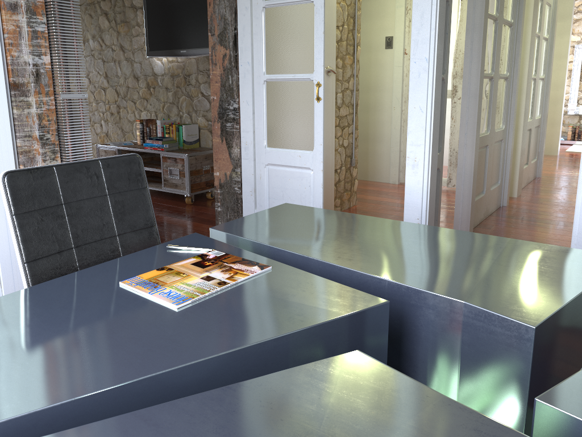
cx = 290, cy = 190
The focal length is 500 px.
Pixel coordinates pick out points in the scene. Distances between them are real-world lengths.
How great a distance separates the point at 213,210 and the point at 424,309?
3.58 m

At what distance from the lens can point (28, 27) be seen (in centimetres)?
179

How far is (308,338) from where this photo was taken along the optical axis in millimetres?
994

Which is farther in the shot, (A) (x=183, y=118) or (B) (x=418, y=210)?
(A) (x=183, y=118)

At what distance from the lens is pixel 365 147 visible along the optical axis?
5930 mm

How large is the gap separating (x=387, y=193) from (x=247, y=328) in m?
4.45

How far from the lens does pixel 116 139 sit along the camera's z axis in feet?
19.9

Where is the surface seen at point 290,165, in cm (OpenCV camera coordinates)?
(0, -15, 310)

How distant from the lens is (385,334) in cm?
111

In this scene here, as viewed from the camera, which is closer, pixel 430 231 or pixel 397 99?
pixel 430 231

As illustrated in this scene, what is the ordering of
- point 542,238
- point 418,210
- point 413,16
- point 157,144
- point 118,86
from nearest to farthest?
point 413,16
point 418,210
point 542,238
point 157,144
point 118,86

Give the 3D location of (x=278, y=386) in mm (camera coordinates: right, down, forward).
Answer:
(-19, 310, 795)

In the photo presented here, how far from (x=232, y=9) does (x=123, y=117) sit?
3195 mm

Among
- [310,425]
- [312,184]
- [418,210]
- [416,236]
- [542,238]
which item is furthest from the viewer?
[542,238]

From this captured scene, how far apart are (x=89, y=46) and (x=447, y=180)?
447 centimetres

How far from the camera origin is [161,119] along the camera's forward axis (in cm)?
553

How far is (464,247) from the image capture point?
4.80ft

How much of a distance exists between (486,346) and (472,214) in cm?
285

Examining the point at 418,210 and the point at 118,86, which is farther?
the point at 118,86

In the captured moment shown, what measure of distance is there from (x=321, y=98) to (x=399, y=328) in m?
1.88

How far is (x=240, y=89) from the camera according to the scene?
3.21 metres

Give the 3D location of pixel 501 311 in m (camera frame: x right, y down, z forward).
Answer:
(0.44, 0.25, 1.05)

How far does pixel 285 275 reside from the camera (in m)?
1.26
